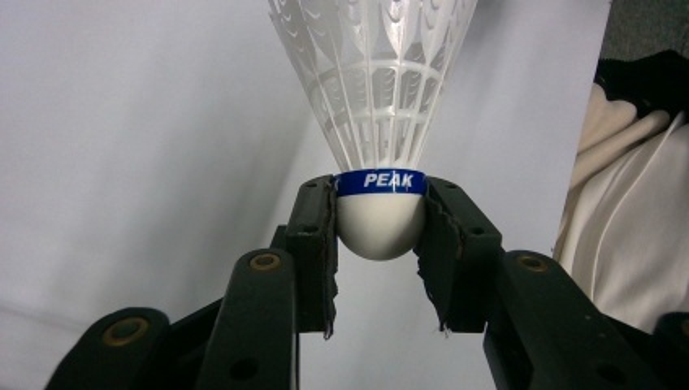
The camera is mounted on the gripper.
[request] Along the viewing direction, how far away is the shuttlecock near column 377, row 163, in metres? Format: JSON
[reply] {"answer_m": 0.092}
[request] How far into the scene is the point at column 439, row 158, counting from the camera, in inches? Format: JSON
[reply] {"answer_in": 9.6}
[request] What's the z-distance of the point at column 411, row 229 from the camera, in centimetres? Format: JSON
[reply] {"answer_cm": 9.6}
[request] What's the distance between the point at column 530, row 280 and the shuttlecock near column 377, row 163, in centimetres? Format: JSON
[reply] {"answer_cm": 4.5}
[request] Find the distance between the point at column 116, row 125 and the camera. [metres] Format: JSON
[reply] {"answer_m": 0.218}
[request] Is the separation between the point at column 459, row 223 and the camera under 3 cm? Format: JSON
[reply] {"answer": false}
